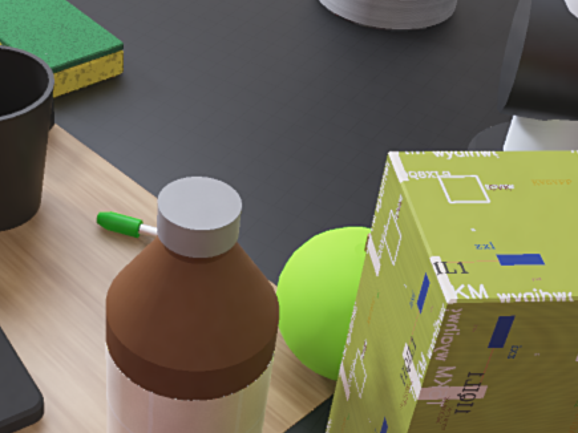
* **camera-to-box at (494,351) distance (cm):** 28
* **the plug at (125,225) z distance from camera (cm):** 57
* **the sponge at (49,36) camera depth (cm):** 70
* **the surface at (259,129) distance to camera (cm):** 68
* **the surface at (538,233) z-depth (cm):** 29
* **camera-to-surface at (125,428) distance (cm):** 38
